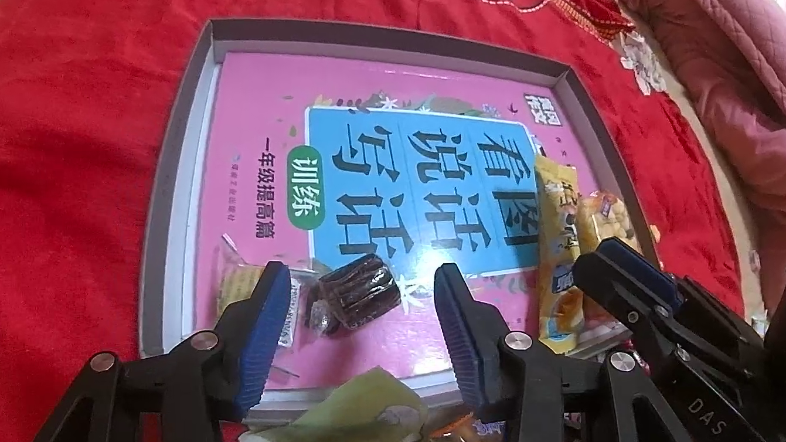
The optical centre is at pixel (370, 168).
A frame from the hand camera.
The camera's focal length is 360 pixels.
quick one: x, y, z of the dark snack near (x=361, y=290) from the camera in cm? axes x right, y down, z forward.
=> [-0.2, 4.7, 14.7]
